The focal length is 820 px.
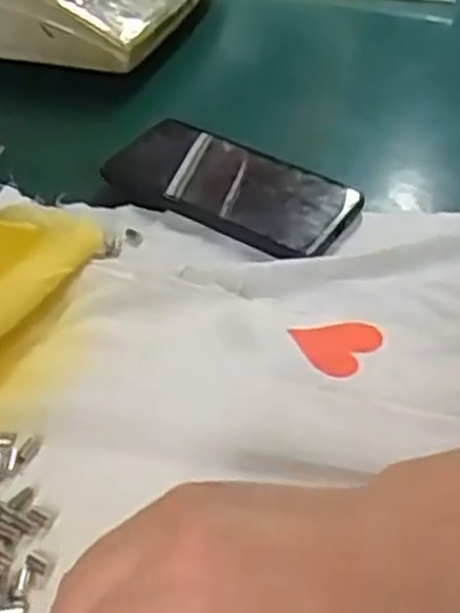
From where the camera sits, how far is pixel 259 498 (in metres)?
0.248

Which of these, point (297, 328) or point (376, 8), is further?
point (376, 8)

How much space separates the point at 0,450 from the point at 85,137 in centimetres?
34.7

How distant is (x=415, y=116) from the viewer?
23.88 inches

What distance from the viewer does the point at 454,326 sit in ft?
1.439

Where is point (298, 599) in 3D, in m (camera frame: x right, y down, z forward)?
(0.018, 0.075, 0.224)

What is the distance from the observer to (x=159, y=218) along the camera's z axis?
51.5 centimetres

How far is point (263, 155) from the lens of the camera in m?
0.544

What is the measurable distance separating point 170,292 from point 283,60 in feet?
1.225

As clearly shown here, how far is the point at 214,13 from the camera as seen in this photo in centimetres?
83.1

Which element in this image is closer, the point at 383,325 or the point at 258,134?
the point at 383,325

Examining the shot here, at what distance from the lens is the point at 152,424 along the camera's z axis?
0.390 metres

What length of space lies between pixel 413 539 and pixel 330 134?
40.6 cm

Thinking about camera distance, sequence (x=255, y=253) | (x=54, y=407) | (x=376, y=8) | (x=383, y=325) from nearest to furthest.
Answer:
(x=54, y=407), (x=383, y=325), (x=255, y=253), (x=376, y=8)

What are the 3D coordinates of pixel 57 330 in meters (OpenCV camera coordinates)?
(-0.091, 0.012, 0.438)

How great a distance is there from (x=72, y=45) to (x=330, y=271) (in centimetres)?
31.3

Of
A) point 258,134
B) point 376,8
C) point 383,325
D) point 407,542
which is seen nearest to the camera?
point 407,542

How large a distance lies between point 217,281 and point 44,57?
30.9cm

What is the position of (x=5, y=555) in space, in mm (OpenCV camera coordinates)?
(-89, 97, 343)

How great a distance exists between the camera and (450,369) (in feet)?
1.362

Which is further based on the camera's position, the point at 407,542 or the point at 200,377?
the point at 200,377

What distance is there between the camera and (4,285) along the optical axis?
44.2 centimetres

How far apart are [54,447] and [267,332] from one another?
0.404ft
